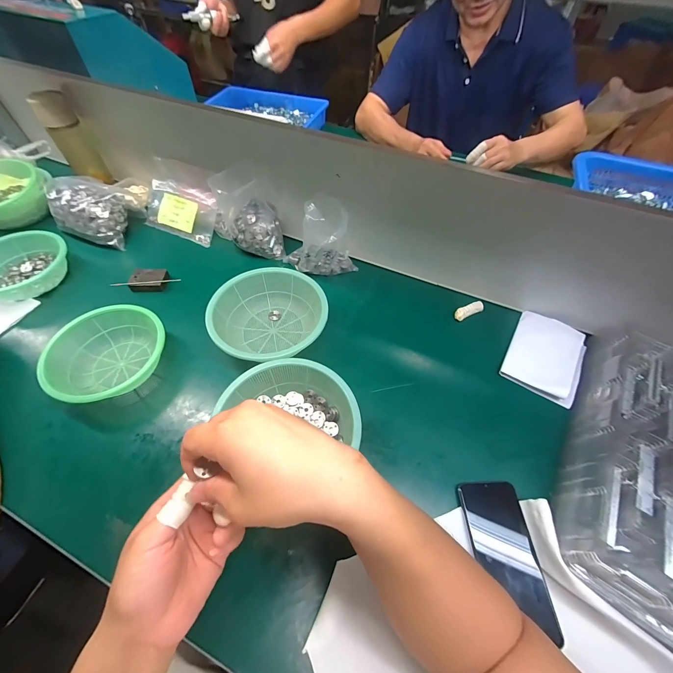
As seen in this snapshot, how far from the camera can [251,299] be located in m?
0.55

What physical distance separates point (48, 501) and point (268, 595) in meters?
0.31

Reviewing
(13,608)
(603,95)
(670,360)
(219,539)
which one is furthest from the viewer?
(603,95)

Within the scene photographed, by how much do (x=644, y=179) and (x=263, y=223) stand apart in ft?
2.83

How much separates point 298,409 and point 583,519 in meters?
0.36

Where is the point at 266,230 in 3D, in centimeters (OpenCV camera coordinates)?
(-14.2, -21.6, 61.0)

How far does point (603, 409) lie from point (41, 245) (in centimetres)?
103.0

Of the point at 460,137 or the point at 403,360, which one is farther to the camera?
the point at 460,137

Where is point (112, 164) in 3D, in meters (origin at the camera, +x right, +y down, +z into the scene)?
(-0.571, -0.440, 0.764)

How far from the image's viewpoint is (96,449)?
1.394ft

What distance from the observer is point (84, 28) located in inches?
25.34

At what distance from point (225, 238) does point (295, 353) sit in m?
0.37

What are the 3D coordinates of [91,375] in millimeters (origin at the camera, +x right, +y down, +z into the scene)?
(-390, 62, 477)

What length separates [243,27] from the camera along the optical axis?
103.5cm

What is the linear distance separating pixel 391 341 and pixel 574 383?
0.940 ft

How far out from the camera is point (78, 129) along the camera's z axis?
0.68 metres

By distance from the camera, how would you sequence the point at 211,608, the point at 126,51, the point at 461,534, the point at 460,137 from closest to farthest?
the point at 211,608, the point at 461,534, the point at 126,51, the point at 460,137

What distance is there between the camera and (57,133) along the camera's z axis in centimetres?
65.4

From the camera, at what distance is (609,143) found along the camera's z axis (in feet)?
5.60

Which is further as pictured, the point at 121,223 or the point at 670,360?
the point at 121,223

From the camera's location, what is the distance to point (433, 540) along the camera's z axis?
0.25 meters

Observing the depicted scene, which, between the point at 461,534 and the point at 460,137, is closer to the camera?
the point at 461,534

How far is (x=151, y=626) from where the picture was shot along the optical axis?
0.22 meters
